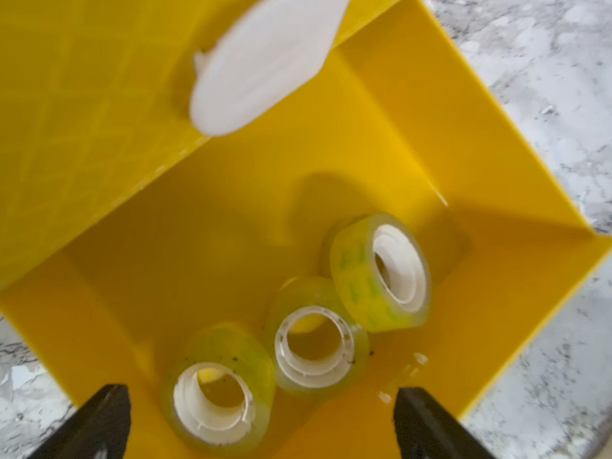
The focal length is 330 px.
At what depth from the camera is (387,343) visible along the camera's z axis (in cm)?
17.5

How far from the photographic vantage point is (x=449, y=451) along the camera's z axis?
2.94 inches

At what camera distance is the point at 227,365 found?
0.133 meters

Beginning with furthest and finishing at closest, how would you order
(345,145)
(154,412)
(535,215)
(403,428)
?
(345,145)
(535,215)
(154,412)
(403,428)

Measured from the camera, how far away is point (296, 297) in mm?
150

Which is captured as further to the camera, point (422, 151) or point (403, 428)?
point (422, 151)

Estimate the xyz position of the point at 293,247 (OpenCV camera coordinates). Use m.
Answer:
(-0.008, 0.009, 0.172)

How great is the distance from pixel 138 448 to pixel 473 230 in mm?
185

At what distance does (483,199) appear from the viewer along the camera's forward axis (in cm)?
17.7

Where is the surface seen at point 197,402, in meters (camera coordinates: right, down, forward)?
(-0.049, 0.072, 0.143)

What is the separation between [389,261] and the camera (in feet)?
0.524

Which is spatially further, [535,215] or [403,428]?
[535,215]

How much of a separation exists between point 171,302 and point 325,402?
0.089 meters

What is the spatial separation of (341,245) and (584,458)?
18.9cm

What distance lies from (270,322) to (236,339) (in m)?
0.018

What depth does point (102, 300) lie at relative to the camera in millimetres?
146

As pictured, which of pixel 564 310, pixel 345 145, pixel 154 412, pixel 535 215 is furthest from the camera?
pixel 564 310

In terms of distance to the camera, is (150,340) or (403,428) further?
(150,340)

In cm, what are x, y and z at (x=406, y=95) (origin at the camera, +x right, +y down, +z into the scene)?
(4.8, -6.2, 16.9)

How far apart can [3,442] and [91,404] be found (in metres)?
0.114

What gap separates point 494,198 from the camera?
0.562 feet

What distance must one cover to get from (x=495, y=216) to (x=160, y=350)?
17.4 cm

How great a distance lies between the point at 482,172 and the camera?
166 mm
